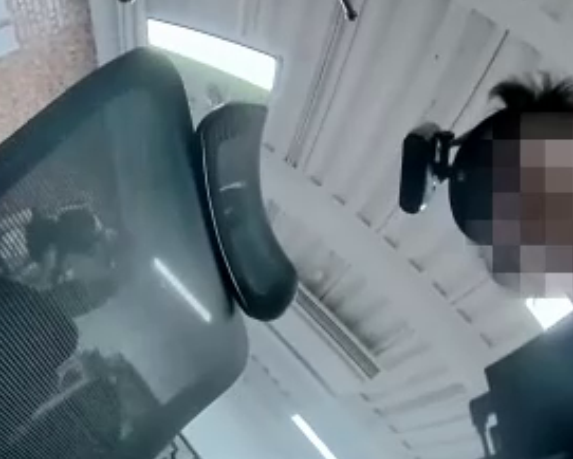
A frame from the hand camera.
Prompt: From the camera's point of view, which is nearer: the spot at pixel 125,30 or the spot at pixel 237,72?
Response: The spot at pixel 237,72 is the nearer one.

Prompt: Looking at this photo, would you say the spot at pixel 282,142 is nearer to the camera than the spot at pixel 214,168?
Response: No

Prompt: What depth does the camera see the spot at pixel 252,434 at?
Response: 11.7 feet from the camera.

